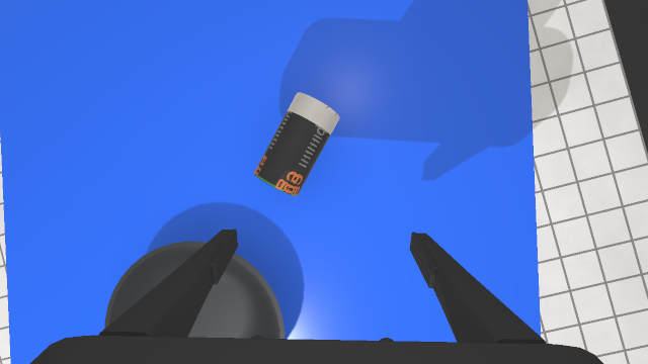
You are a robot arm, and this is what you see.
Q1. Pixel (419, 70) nearer to the lens than the battery seen at (297, 144)? Answer yes or no.
A1. No.

Q2. Depth reading at pixel (628, 241)?
A2. Maybe 0.196 m.

Q3. Give me the range from the camera to pixel (252, 138).
A3. That's 0.213 m.

Q4. Would you say pixel (405, 262) sits under 0.5 m away from the camera? Answer yes or no.
A4. Yes.

Q5. What's the camera's distance to pixel (534, 278)?
A5. Roughly 0.200 m from the viewpoint.

Q6. distance the battery seen at (297, 144) and pixel (252, 138)
A6. Just about 0.051 m.

Q7. is the camera less than 0.12 m away from pixel (556, 92)
Answer yes or no.
A7. No.

Q8. Compute the depth of pixel (5, 20) in camera coordinates.
A8. Depth: 0.226 m.

